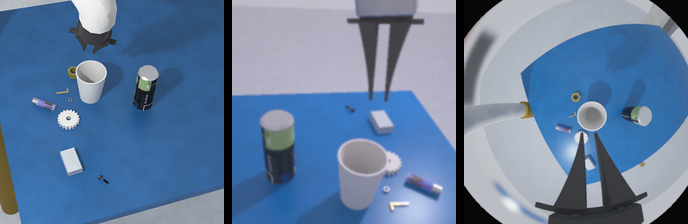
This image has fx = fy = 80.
Question: Are the camera and the can at <637, 115> separated by more than 29 cm?
a: Yes
b: No
Answer: b

Question: I want to know how far the block at <589, 163> is from the camera.
a: 59.8 cm
b: 30.7 cm
Answer: b

Question: What's the camera depth reading for the nut at <574, 95>?
a: 17.9 cm
b: 57.8 cm
c: 32.1 cm
d: 9.9 cm
Answer: c

